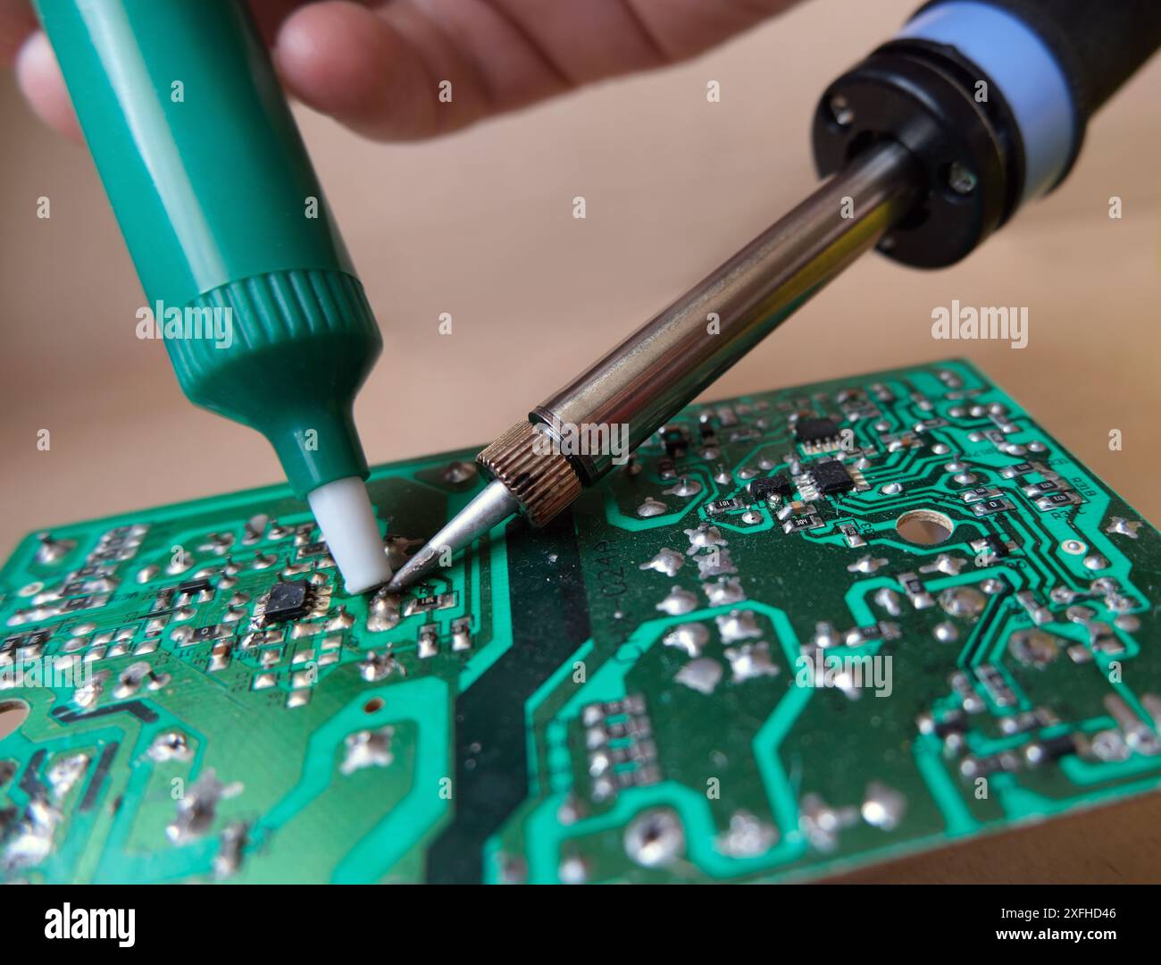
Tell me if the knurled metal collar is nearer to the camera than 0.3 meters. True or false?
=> true
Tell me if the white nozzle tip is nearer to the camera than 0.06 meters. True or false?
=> false
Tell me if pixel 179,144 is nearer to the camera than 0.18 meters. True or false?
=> true
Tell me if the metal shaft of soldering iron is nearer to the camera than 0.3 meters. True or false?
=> true
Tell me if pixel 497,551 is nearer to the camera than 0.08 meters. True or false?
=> false
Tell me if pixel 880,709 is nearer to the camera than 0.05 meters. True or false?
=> false
